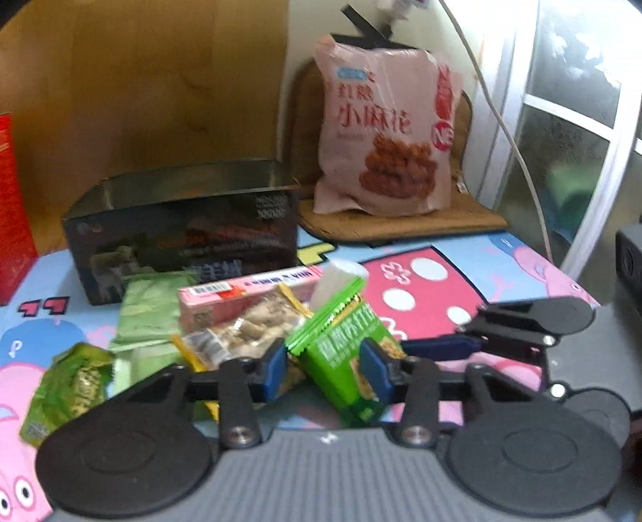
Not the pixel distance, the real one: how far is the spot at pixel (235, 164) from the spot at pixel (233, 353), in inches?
9.5 in
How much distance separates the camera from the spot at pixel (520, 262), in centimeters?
34.6 cm
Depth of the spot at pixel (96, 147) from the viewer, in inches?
10.1 in
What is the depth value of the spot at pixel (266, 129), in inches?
14.3 in
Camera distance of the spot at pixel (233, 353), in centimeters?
14.5 cm
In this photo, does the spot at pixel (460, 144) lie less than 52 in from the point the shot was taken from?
yes
